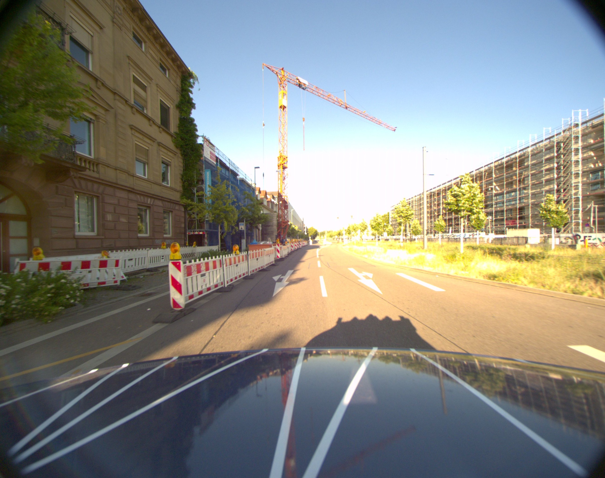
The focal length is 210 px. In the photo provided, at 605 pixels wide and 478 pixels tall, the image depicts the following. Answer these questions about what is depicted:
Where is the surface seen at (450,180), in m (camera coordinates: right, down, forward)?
(47.56, -19.89, 69.04)

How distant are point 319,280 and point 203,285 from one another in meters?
4.39

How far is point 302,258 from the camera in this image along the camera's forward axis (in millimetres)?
17452

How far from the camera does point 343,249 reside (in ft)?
95.0

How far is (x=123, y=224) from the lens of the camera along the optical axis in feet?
37.2

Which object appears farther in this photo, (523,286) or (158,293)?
(158,293)

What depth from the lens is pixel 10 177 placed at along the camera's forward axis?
23.4 ft

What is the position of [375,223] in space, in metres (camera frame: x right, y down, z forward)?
(11.30, -2.87, 33.51)

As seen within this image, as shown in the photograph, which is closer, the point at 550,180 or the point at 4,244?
the point at 4,244

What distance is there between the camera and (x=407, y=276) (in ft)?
27.9

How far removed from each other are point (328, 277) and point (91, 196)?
11.4 meters

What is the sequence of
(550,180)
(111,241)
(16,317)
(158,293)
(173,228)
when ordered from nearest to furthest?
1. (16,317)
2. (158,293)
3. (111,241)
4. (173,228)
5. (550,180)

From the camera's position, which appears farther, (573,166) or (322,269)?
(573,166)

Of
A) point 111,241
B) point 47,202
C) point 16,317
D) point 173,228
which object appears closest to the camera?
point 16,317

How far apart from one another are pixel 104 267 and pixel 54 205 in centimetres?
433

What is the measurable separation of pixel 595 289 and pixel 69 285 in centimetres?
1281

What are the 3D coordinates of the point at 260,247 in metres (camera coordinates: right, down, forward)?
(-3.45, 0.47, 17.14)

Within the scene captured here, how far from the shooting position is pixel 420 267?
10002mm

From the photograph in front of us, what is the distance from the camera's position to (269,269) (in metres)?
12.2

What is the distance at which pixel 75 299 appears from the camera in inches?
197

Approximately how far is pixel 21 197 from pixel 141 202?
16.0ft

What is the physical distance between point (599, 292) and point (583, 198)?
170ft

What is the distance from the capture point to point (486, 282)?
6.72 meters
